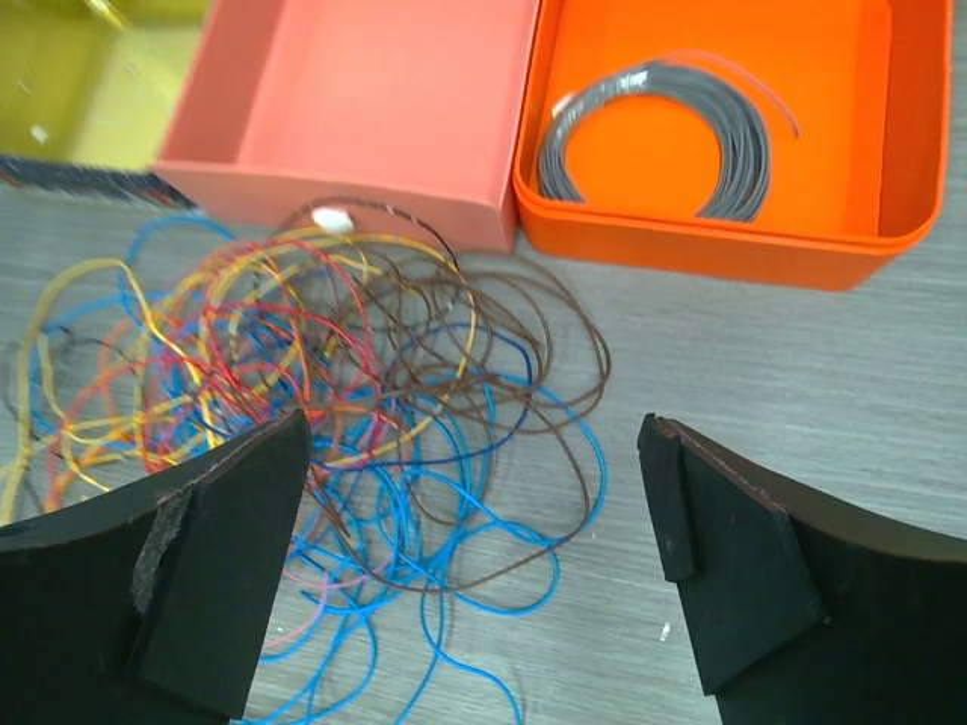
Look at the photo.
**Question:** What about the pink bin at pixel 384,101, within 60 centimetres of the jaw tips? True or false?
**Answer:** True.

**Question:** What about the orange bin at pixel 857,68, within 40 centimetres of the jaw tips? True or false?
**Answer:** True.

